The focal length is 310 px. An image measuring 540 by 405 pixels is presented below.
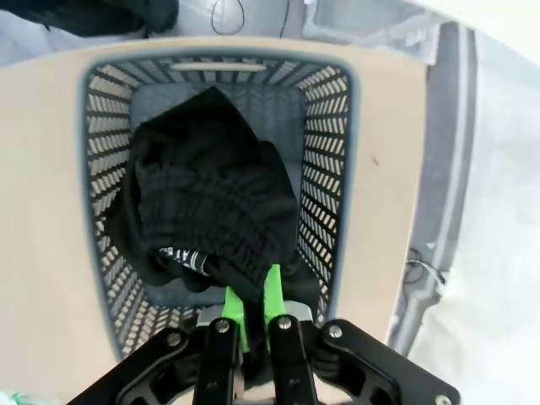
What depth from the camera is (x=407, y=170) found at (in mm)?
385

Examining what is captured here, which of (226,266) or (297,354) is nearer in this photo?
(297,354)

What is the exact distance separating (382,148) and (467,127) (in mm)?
1336

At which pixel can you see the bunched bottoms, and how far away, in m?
(210, 203), 0.136 m

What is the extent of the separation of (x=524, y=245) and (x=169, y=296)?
4.558 ft

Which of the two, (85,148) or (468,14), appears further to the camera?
(468,14)

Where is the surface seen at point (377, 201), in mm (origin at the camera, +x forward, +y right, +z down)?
(391, 142, -14)

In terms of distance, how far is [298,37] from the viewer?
1114 mm

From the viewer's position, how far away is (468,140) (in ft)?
4.376

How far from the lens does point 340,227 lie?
0.847 ft

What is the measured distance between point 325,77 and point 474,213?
1.460m

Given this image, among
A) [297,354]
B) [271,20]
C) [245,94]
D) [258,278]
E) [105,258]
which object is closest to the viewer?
[297,354]

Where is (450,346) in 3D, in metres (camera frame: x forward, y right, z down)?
(1.364, 0.983, 0.737)

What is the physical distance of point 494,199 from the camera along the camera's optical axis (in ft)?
3.909

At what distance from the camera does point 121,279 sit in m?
0.289

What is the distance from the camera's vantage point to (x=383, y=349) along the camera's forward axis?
88 millimetres

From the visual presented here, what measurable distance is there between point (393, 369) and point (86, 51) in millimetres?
400

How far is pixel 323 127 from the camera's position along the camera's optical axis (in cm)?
28.6
